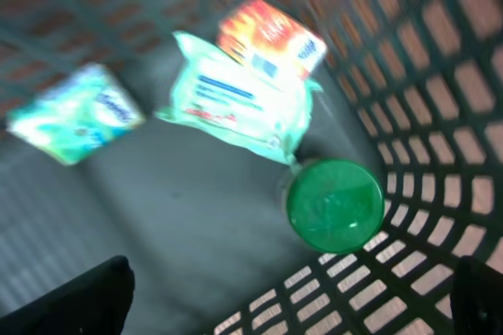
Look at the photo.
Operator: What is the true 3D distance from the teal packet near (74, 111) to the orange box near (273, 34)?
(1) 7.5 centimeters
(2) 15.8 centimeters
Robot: 2
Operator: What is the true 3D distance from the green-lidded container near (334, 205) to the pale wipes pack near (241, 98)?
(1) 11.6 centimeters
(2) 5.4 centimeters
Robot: 1
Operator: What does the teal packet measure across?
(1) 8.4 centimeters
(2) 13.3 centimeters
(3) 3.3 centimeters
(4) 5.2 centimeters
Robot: 4
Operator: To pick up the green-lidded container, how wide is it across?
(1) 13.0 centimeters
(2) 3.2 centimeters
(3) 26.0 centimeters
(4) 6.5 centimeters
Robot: 4
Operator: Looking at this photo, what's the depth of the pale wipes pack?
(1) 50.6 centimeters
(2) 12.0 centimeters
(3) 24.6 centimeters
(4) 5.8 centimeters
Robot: 3
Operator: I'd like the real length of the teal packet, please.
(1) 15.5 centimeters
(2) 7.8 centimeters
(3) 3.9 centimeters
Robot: 2
